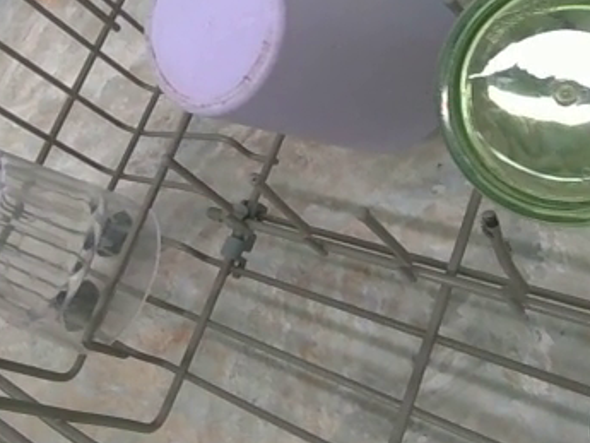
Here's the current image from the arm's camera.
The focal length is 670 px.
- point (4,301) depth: 11.7 inches
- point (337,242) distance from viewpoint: 13.3 inches
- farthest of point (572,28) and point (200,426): point (200,426)
